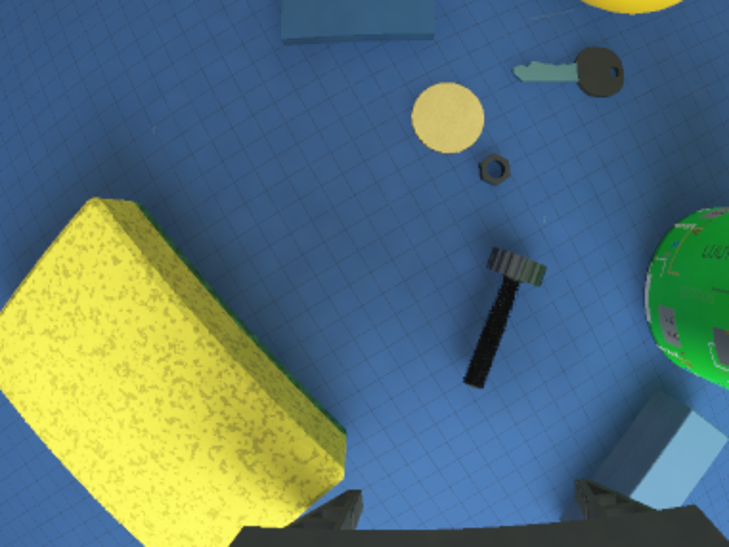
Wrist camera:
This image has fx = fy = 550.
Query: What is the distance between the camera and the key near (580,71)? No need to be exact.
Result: 0.17m
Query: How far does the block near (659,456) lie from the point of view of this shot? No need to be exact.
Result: 0.16m
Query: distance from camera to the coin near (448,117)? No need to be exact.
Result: 0.18m
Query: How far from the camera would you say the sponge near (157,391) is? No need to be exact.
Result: 0.15m
